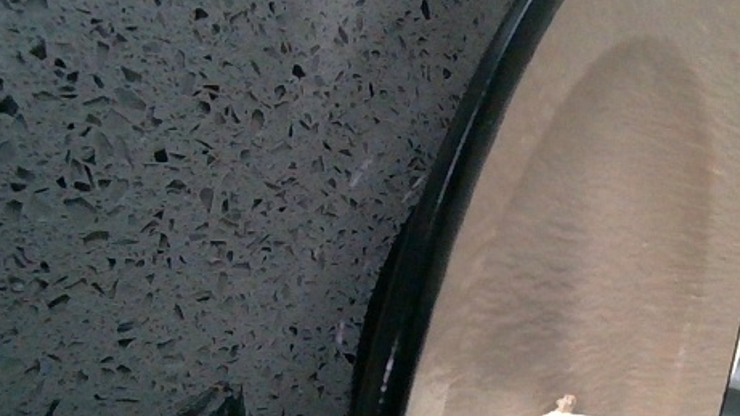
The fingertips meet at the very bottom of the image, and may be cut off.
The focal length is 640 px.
[request] how far is the hand from the tan-brown plate at x=573, y=256 at the finger tips
[reply] 7.3 cm
